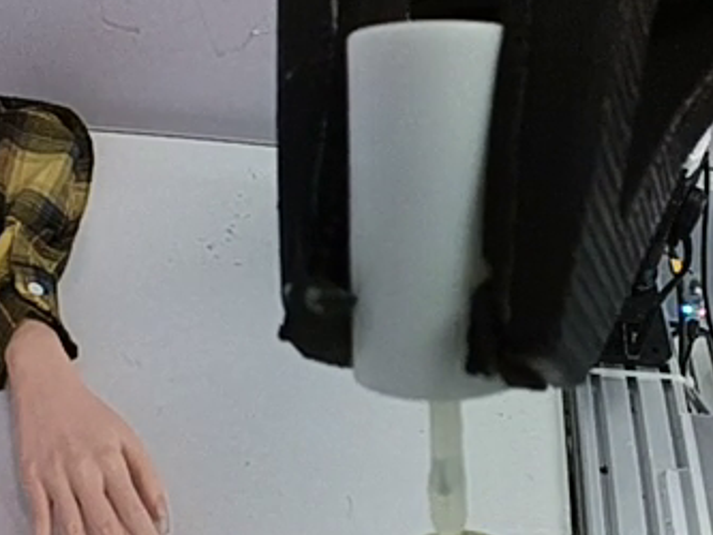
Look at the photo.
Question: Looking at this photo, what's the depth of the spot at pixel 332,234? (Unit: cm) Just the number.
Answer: 6.4

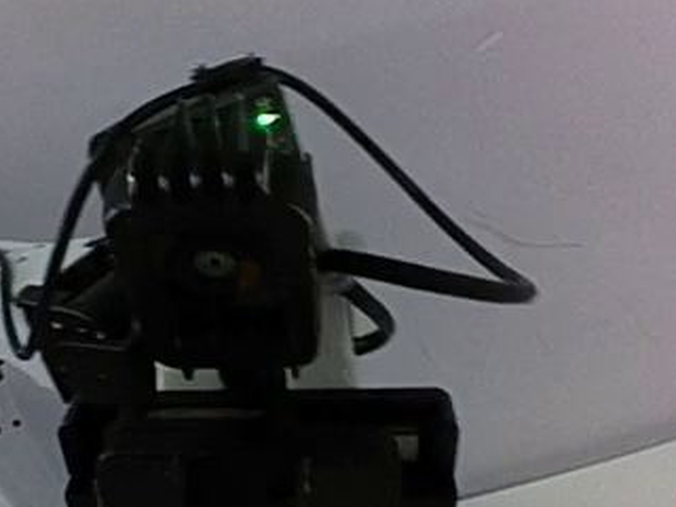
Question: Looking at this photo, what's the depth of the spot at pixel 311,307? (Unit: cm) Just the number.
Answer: 13.7

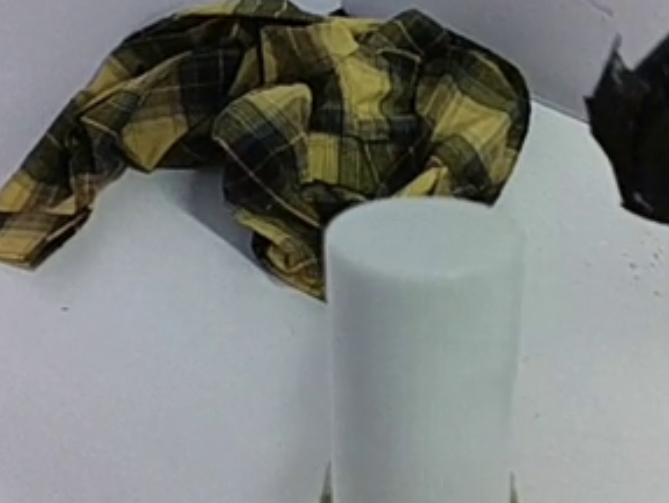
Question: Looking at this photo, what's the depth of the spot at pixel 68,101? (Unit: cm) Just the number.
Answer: 66.7

